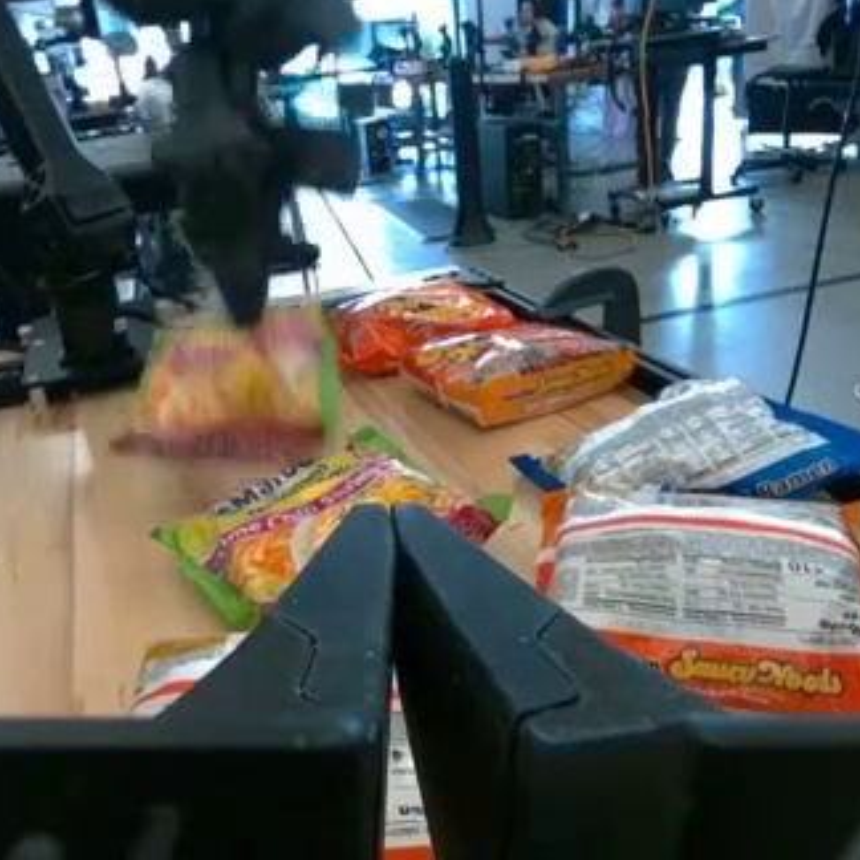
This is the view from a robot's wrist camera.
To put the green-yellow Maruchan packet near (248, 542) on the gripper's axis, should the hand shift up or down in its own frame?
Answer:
For pointing at the green-yellow Maruchan packet near (248, 542), the required vertical shift in the end effector's frame is down.
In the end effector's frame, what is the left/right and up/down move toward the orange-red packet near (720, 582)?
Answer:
That's 0.142 metres to the right and 0.126 metres down.
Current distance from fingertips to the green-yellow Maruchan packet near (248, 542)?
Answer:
0.308 metres.
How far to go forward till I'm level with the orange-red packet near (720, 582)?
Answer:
Roughly 0.181 metres ahead of the tips.
